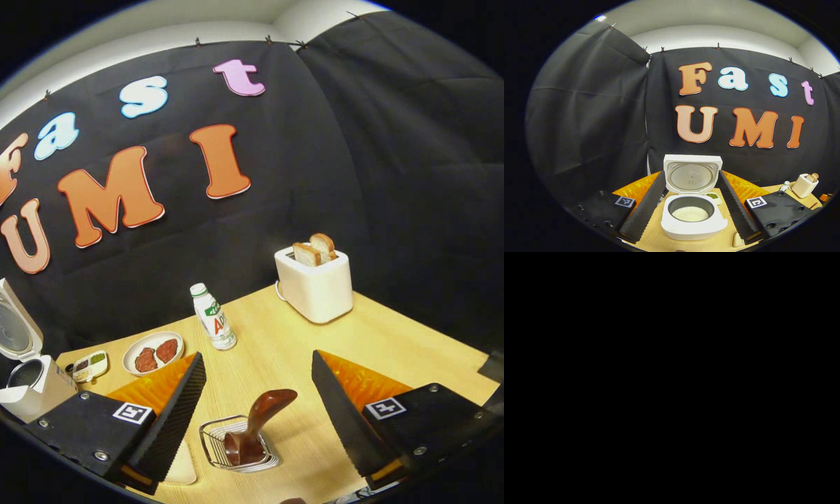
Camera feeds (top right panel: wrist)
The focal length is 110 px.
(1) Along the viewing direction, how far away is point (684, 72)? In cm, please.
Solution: 83.1
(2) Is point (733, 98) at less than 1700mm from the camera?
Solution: yep
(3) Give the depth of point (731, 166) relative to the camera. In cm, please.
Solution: 69.9
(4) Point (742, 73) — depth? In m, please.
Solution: 0.641
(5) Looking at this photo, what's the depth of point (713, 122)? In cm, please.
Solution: 74.5
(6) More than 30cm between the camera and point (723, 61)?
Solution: yep
